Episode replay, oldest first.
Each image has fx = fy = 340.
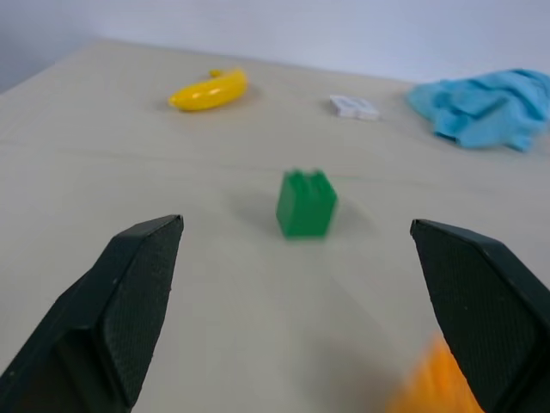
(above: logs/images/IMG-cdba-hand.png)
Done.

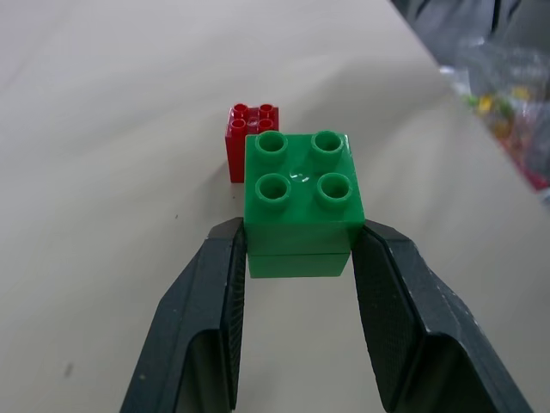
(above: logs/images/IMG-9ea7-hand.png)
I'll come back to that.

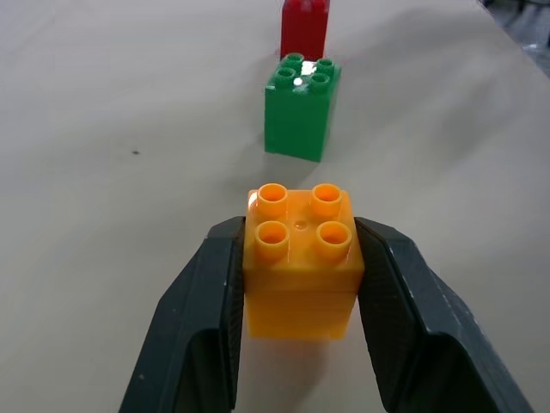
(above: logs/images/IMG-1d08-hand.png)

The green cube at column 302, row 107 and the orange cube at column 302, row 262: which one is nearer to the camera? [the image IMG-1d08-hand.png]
The orange cube.
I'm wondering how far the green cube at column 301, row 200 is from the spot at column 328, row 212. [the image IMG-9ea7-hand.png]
Approximately 0.8 centimeters.
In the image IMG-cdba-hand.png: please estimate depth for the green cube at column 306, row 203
Approximately 21.9 centimeters.
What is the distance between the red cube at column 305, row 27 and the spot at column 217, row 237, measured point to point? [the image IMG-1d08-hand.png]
Approximately 17.7 centimeters.
